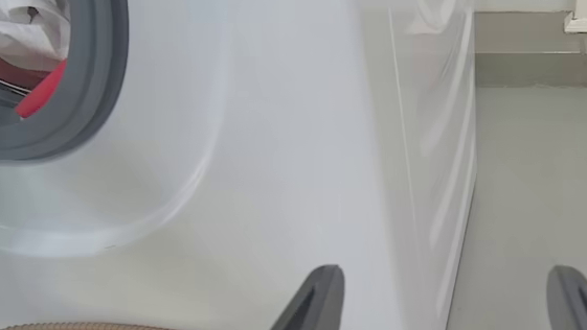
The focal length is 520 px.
Operator: Please determine whether the surface at x=586, y=72 is closer to the camera than the washing machine at x=262, y=85.
Robot: No
Operator: Please determine whether the surface at x=104, y=49 is closer to the camera than the surface at x=493, y=49.
Robot: Yes
Operator: Please determine whether the surface at x=585, y=96 is closer to the camera than the surface at x=356, y=241.
Robot: No
Operator: Please determine whether the surface at x=317, y=183 is closer to the camera than the surface at x=109, y=236.
Robot: Yes
Operator: Distance from the washing machine at x=262, y=85 to the surface at x=586, y=72?
Robot: Around 0.813 metres
Operator: Distance of the surface at x=109, y=236 relative to the surface at x=585, y=96?
Robot: Around 0.792 metres
